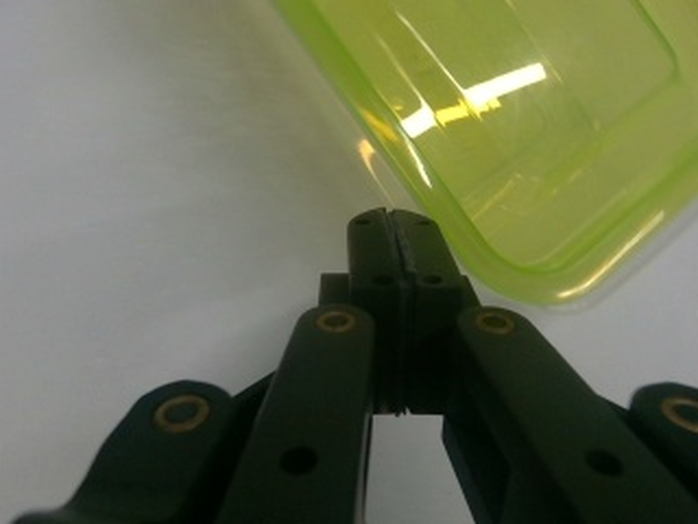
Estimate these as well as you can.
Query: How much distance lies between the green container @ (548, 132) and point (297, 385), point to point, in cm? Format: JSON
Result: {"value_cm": 14.4}
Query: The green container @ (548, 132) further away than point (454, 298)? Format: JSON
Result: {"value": true}
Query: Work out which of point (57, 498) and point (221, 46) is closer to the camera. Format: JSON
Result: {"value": "point (57, 498)"}
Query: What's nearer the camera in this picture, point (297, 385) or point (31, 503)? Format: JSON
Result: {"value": "point (297, 385)"}
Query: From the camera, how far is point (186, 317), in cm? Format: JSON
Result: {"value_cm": 13.0}
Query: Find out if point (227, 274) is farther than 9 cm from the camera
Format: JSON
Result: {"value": true}
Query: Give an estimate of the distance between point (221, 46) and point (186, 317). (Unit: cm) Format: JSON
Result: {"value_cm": 8.2}
